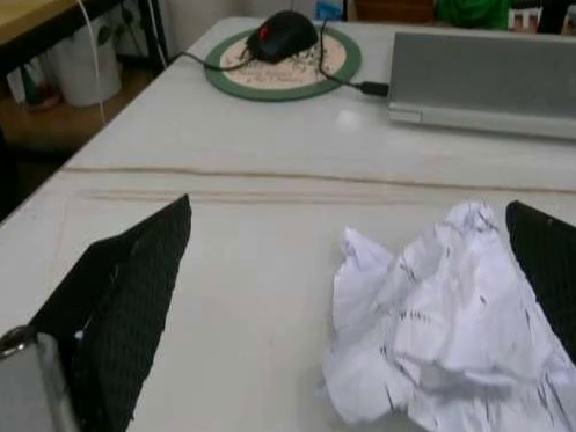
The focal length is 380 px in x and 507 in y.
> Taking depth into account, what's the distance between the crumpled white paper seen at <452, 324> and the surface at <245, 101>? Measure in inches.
Approximately 12.9 in
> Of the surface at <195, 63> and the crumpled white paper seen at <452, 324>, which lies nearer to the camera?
The crumpled white paper seen at <452, 324>
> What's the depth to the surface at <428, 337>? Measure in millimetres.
Approximately 184 mm
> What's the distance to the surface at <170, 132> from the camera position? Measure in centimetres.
Approximately 41.1 cm
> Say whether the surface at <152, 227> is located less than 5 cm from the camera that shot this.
No
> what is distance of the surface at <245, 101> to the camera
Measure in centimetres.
Approximately 45.0 cm
